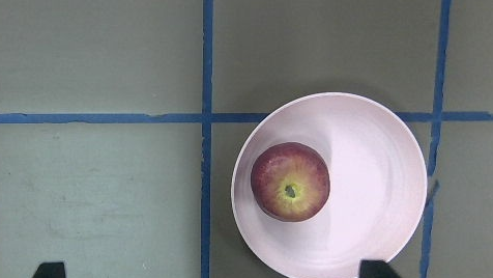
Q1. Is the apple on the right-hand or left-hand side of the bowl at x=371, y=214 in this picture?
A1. Left.

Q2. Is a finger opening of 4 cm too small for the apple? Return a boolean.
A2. True

